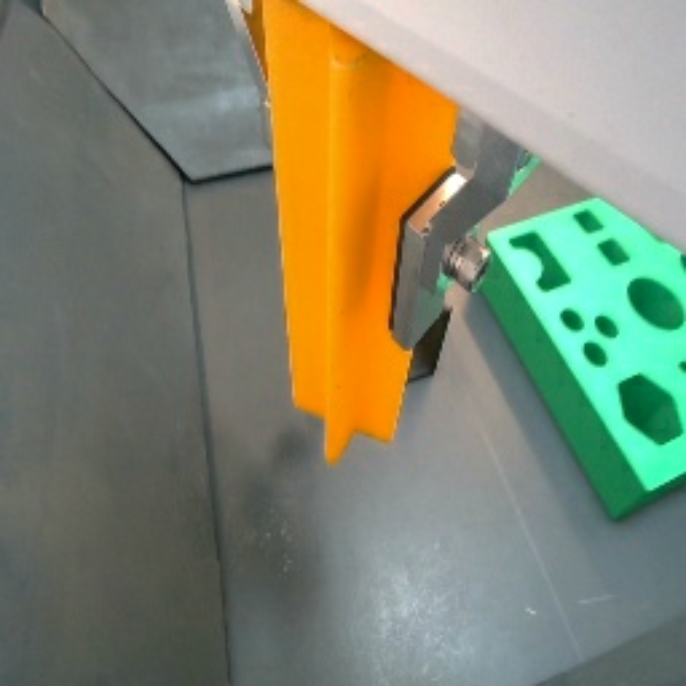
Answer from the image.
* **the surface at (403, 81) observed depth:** 11 centimetres
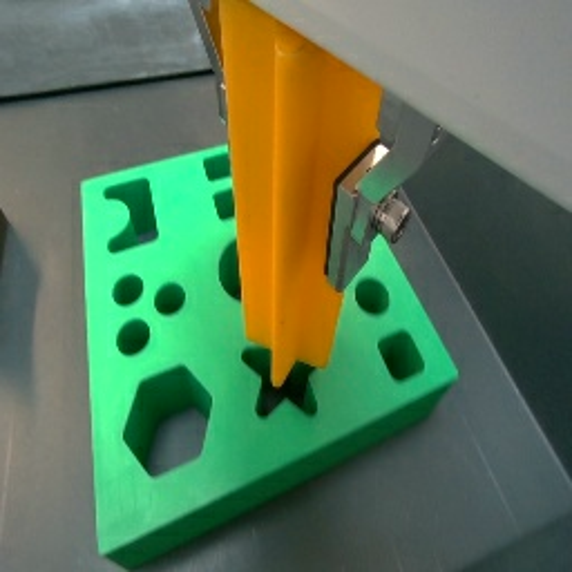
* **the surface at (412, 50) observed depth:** 7 centimetres
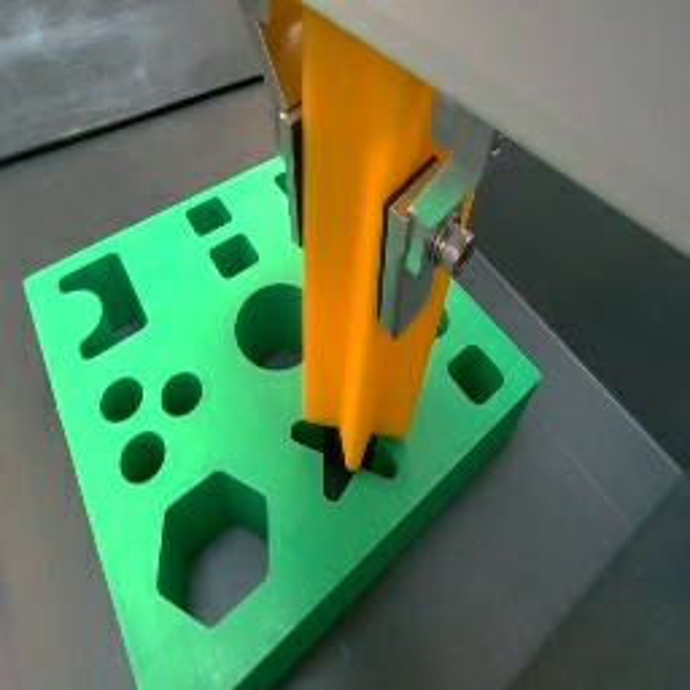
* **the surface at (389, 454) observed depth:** 22 centimetres
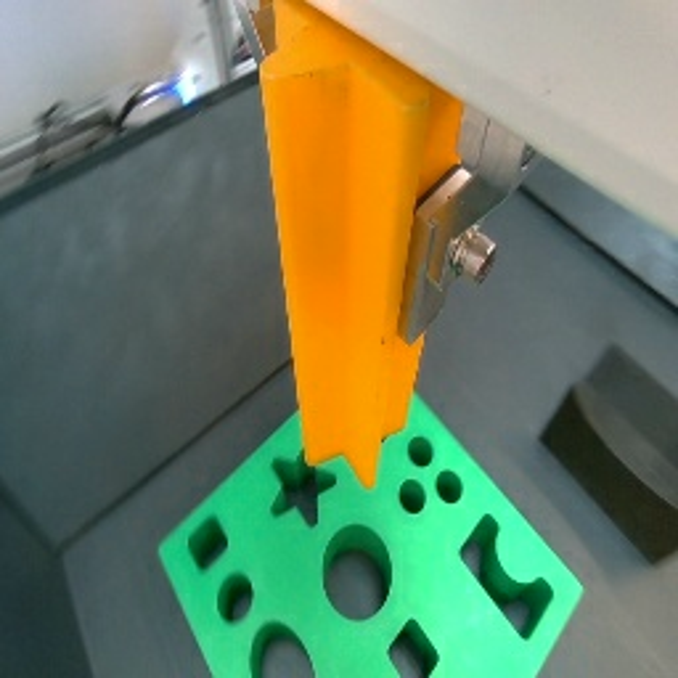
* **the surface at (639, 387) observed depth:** 40 centimetres
